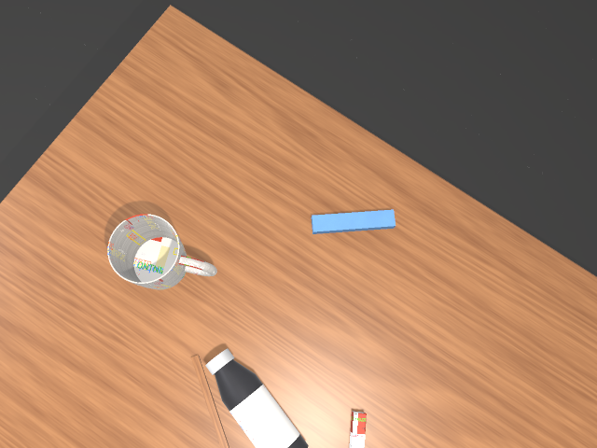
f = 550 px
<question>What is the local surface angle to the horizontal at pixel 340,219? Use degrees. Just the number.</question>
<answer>0</answer>
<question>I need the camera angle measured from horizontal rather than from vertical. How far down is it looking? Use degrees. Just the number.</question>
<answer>76</answer>
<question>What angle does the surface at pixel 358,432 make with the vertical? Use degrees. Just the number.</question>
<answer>89</answer>
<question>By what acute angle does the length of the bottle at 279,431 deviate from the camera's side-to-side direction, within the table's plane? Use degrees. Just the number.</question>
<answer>52</answer>
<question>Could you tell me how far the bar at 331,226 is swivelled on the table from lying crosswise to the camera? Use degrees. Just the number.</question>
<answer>5</answer>
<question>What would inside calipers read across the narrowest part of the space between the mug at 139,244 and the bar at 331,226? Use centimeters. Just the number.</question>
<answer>12</answer>
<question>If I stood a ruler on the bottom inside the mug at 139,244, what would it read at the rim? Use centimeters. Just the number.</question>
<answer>9</answer>
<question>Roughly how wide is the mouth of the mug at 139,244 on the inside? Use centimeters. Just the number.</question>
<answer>7</answer>
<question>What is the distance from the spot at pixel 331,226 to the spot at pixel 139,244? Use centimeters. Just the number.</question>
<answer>23</answer>
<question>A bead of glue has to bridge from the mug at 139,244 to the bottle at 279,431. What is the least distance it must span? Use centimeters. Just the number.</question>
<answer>8</answer>
